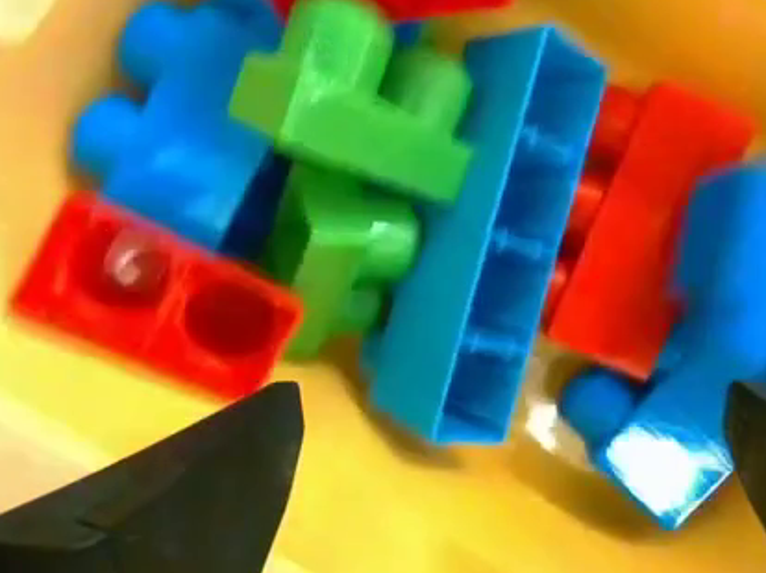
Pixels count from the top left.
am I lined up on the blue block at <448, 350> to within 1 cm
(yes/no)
no
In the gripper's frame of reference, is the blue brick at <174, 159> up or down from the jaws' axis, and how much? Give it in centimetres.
Move the gripper 3.4 cm up.
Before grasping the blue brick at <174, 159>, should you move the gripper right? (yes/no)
no
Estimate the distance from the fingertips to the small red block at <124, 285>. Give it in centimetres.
About 11.9 cm straight-line.
